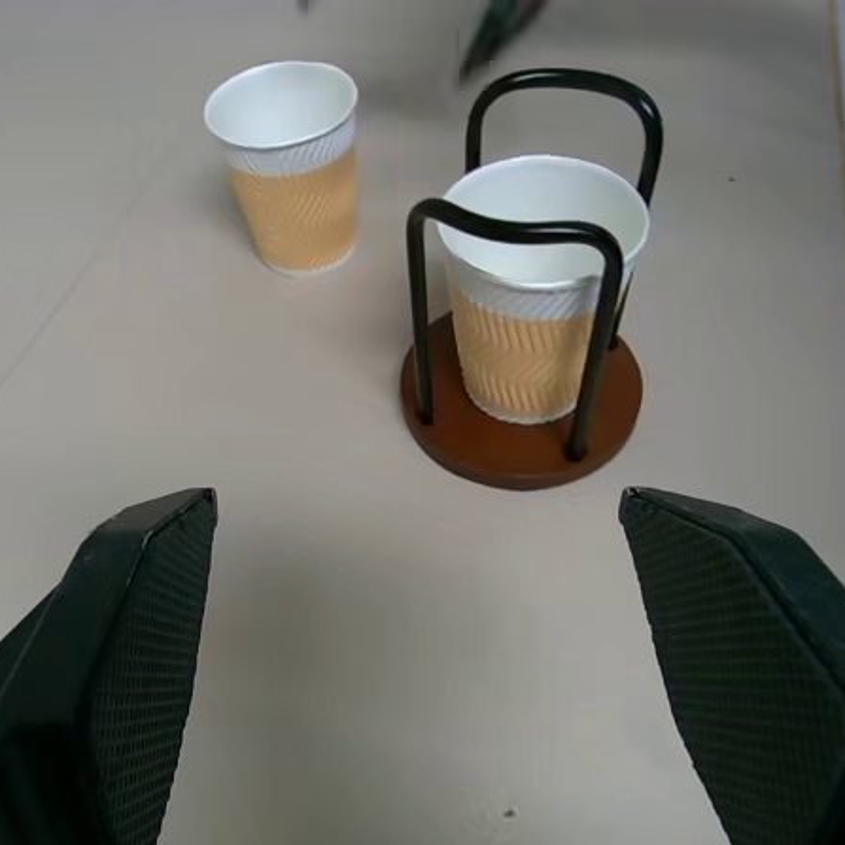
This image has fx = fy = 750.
Prompt: Which way should the camera pan to push the cup out of the frame as quickly as possible: right or left?
1. right 2. left
Response: 1

Prompt: Poking the cup so it moves away from the image's vertical centre line: left or right side?
1. left 2. right
Response: 2

